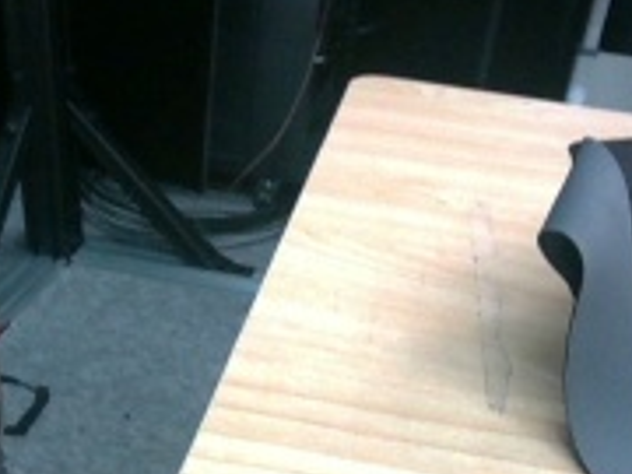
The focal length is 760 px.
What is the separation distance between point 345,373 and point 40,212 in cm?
122.3

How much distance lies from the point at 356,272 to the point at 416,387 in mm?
70

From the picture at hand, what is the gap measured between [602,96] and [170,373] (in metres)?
1.152

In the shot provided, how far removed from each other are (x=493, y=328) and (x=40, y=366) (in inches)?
39.52

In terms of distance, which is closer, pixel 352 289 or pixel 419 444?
pixel 419 444

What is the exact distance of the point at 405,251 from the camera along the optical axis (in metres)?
0.306

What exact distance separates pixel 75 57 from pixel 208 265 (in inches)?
17.62

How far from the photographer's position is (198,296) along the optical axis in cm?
134.8

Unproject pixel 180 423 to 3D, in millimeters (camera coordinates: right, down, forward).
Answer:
(-191, 263, 1063)

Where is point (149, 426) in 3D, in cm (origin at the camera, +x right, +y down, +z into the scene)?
(-23.3, 26.5, 105.0)

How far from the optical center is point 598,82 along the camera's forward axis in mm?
1706

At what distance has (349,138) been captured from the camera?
1.363ft

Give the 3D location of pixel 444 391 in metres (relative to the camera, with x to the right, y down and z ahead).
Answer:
(0.038, 0.046, 0.227)

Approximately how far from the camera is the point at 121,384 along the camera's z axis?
1121 mm

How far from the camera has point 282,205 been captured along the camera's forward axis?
1.649 meters

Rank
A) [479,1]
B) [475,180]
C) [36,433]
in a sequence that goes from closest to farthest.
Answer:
[475,180] < [36,433] < [479,1]

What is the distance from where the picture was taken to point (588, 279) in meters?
0.198

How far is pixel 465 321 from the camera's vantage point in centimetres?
26.3

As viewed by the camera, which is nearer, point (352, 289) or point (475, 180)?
point (352, 289)

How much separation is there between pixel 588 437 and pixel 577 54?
155.8 centimetres

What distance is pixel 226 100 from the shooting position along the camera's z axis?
5.113 feet

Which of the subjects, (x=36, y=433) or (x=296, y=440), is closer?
(x=296, y=440)

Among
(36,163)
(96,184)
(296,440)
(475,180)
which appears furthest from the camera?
(96,184)
